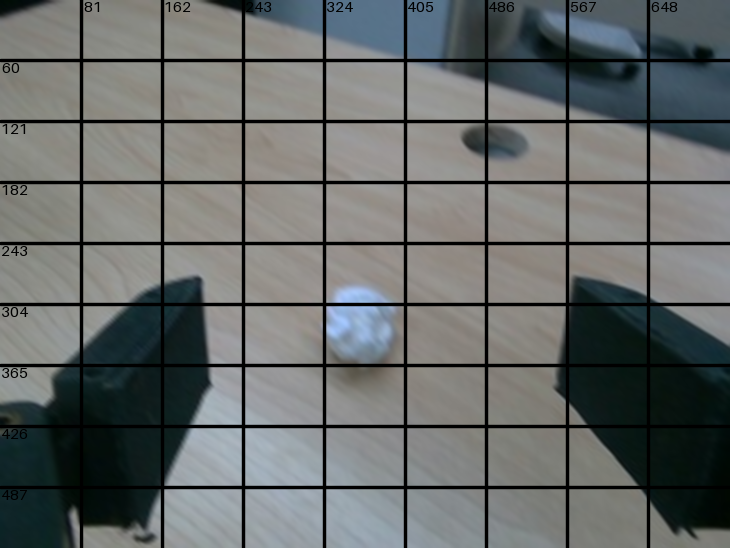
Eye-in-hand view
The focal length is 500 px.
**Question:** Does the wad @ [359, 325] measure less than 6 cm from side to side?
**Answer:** Yes.

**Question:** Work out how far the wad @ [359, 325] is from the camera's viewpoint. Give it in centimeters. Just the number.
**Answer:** 22.5

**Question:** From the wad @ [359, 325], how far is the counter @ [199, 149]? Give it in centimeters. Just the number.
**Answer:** 21.7

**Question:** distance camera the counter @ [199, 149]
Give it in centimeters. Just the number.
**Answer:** 36.9

